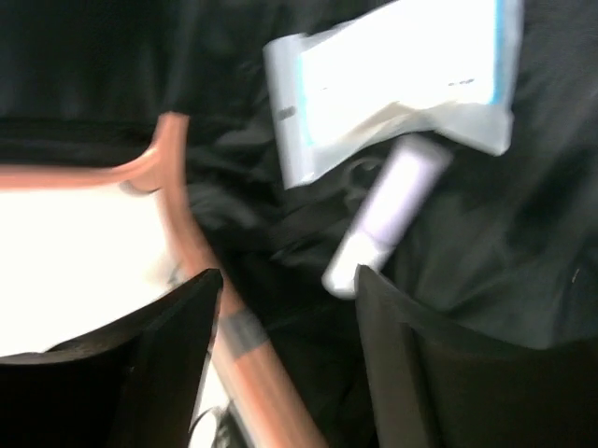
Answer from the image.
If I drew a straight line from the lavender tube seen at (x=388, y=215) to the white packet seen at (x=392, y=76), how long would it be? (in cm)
8.4

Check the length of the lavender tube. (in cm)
12.3

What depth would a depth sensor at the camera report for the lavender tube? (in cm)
24.0

